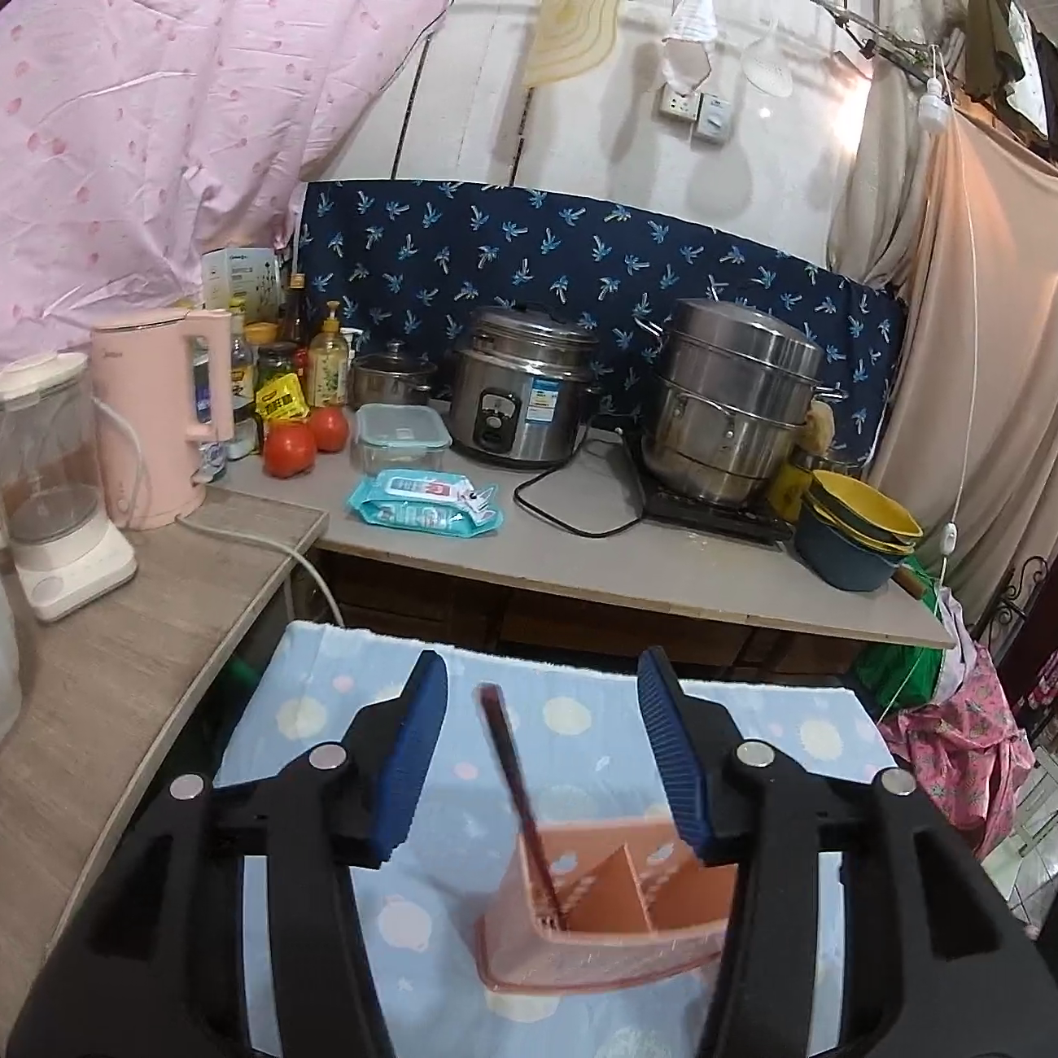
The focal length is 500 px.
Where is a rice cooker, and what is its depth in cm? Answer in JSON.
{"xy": [522, 391], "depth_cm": 80.2}
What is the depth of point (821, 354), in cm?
72.1
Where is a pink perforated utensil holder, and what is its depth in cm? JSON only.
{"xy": [644, 909], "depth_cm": 19.0}
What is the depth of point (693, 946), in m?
0.180
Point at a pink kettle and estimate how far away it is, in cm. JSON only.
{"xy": [147, 358], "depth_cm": 38.7}
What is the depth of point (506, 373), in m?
0.794
